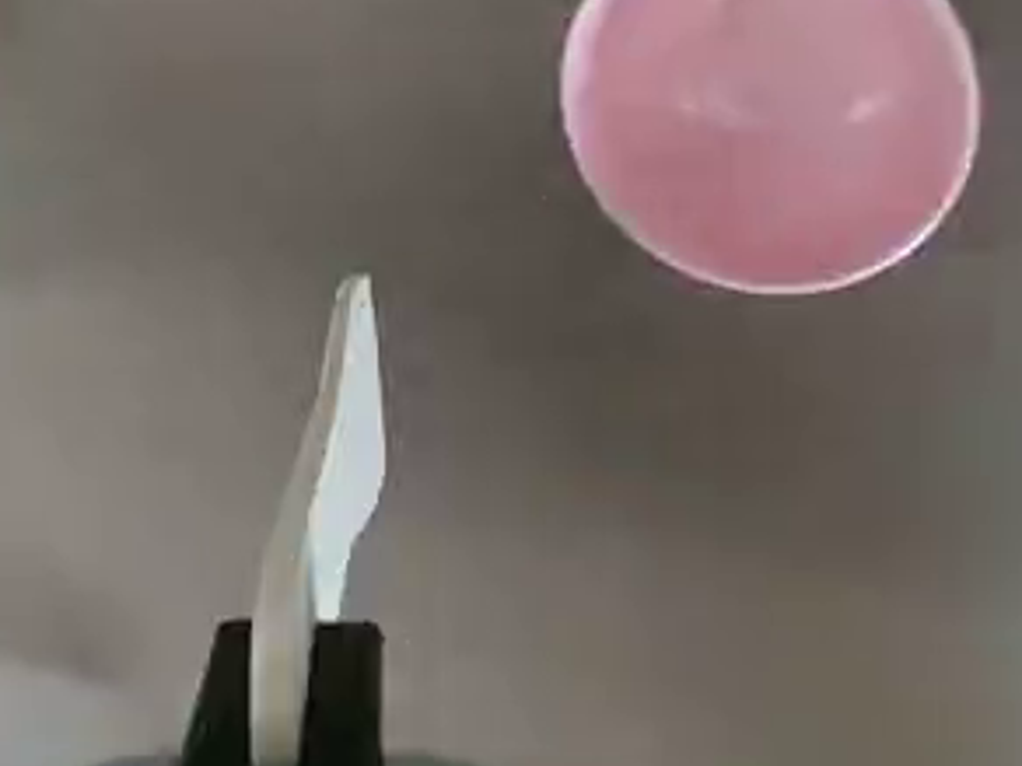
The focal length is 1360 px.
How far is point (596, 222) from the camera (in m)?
0.498
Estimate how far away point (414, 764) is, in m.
0.661
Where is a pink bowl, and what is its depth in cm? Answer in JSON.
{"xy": [771, 71], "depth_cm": 43.4}
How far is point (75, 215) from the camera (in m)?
0.623
